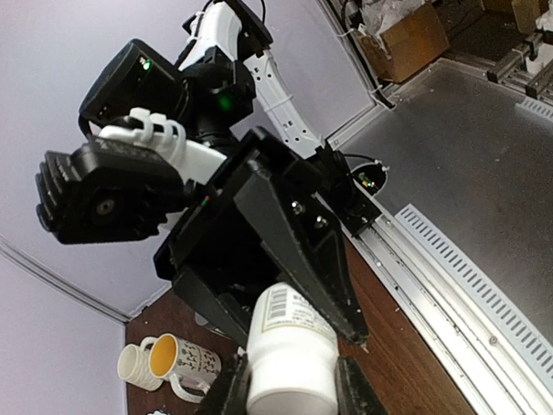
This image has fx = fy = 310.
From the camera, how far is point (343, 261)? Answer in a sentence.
The distance between the lens and point (343, 261) is 148 millimetres.
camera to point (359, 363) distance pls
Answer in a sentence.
Point (359, 363) is at a depth of 407 millimetres.
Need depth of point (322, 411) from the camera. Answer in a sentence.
The image puts point (322, 411) at a depth of 72 millimetres.
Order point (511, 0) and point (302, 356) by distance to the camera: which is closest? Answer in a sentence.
Looking at point (511, 0) and point (302, 356), what sits nearer the lens is point (302, 356).
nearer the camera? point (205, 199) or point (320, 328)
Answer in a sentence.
In the comparison between point (205, 199) and point (320, 328), the closer to the camera is point (320, 328).
